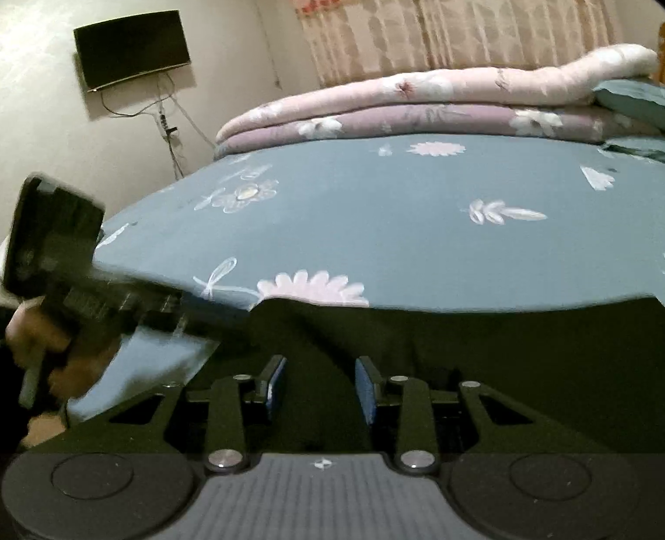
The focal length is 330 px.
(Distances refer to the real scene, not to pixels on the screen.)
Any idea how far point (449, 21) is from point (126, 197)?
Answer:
241.9 cm
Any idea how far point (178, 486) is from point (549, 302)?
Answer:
30.8 cm
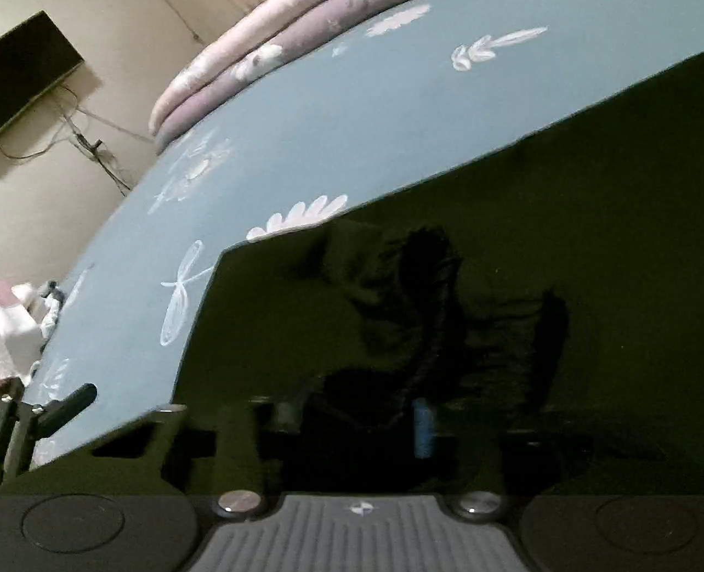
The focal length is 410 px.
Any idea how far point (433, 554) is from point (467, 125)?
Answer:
30.0 cm
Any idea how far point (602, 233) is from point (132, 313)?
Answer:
48.2 cm
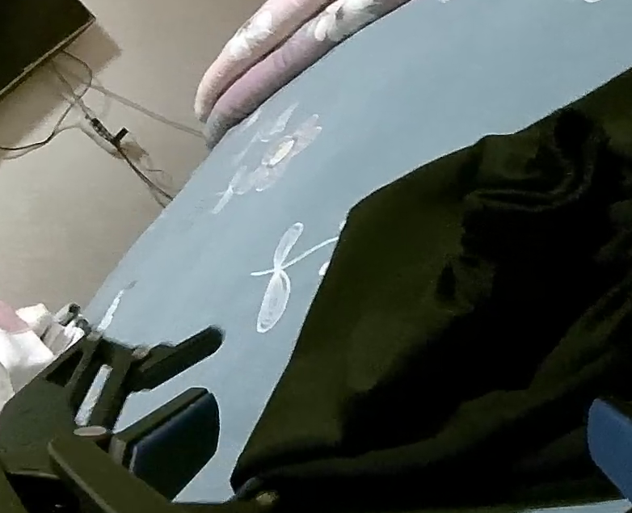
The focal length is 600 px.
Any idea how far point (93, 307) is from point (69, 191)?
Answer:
86.2 cm
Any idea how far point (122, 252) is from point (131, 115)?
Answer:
55.6 cm
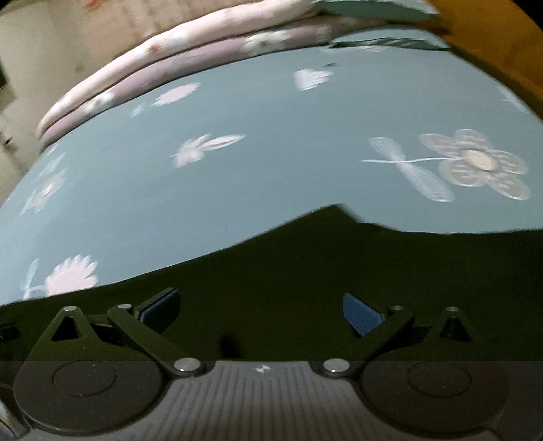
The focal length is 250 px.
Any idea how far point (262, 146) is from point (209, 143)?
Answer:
9.8 cm
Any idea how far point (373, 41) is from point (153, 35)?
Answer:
225.5 cm
